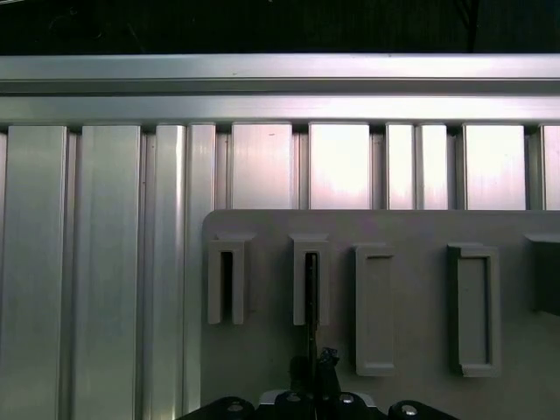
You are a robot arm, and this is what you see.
From the viewpoint of this photo, pixel (87, 117) is 0.178 metres away.
Looking through the camera, pixel (247, 36) is about 1.007 metres away.
In this image, the depth of pixel (403, 76) is roughly 0.177 metres.
The depth gap between the ram seen at (311, 298) and the farther tray seen at (411, 227) is 0.023 metres.
Of pixel (375, 396) and pixel (304, 376), the more remote from the camera is pixel (375, 396).
The distance between the lens and pixel (479, 206) is 0.174 metres.
Pixel (241, 170) sits 0.176 metres from the camera.
